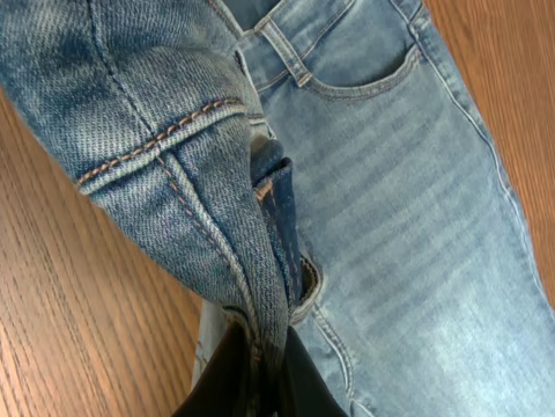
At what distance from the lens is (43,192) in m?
0.224

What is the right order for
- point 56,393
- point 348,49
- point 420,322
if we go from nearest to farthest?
point 56,393, point 348,49, point 420,322

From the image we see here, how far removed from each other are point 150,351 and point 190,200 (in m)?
0.202

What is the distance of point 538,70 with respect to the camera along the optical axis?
1.183 ft

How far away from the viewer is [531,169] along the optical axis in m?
0.361

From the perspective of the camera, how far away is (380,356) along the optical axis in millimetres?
303

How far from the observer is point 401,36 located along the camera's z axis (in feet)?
1.000

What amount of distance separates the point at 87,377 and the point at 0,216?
0.374ft

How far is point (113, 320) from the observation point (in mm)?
239

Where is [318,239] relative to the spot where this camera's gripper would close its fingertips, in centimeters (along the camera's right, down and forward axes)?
(3.5, -1.1, 19.0)

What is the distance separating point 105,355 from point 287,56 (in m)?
0.240

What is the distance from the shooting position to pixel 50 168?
0.737 feet

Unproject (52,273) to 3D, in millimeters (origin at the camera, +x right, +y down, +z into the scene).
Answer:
(-140, 41, 227)

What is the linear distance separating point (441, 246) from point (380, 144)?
103mm

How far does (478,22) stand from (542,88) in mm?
95

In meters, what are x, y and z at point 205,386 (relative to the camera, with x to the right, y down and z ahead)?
(-0.012, 0.029, 0.062)

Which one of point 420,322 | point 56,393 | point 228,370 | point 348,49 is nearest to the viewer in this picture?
point 228,370

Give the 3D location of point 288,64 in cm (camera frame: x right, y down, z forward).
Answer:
(0.8, -10.5, 27.4)

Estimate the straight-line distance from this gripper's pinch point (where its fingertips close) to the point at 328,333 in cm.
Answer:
20.5

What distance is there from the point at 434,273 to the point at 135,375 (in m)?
0.246

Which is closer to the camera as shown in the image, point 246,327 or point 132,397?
point 246,327

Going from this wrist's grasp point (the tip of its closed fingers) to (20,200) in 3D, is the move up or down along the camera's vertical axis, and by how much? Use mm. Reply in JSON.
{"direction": "up", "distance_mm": 39}

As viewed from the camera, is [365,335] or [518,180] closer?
[365,335]

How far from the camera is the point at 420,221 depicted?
31.6 cm

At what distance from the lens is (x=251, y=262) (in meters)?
0.088

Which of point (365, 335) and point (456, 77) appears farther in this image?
point (456, 77)

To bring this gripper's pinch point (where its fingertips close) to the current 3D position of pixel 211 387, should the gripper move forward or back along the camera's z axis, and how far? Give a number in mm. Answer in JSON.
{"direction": "back", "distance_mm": 33}
